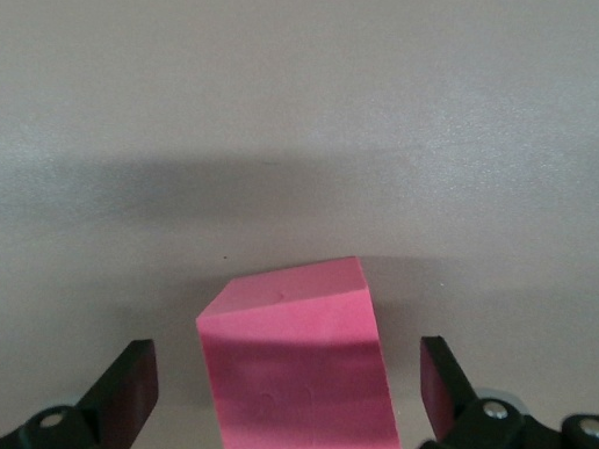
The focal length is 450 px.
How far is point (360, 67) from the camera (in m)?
0.20
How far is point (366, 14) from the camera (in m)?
0.20
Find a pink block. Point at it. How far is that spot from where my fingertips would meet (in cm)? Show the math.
Where the fingertips would meet: at (290, 344), depth ≈ 16.4 cm
Pink block: at (289, 335), depth ≈ 14.7 cm
Ahead = object depth - fingertip depth = 14.7 - 16.4 = -1.7 cm
Right of the fingertips ≈ 0.1 cm
Down from the fingertips ≈ -0.9 cm
Distance = √(ahead² + right² + down²) = √((-1.7)² + 0.1² + (-0.9)²) = 1.9 cm
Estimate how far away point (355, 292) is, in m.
0.14
